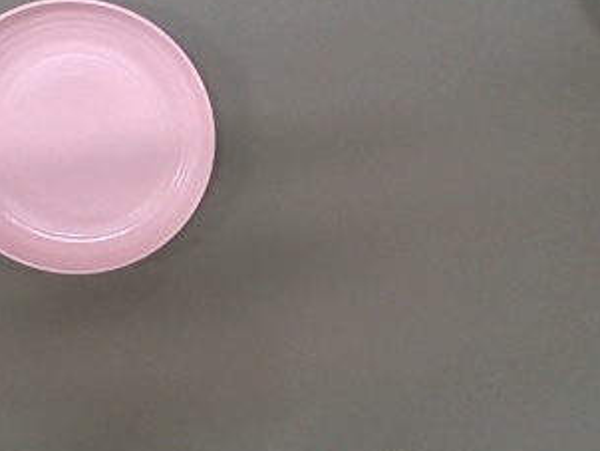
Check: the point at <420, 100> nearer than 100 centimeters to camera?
Yes

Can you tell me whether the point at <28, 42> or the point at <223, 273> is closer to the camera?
point at <28, 42>

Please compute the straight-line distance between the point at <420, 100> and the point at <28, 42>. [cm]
28.8

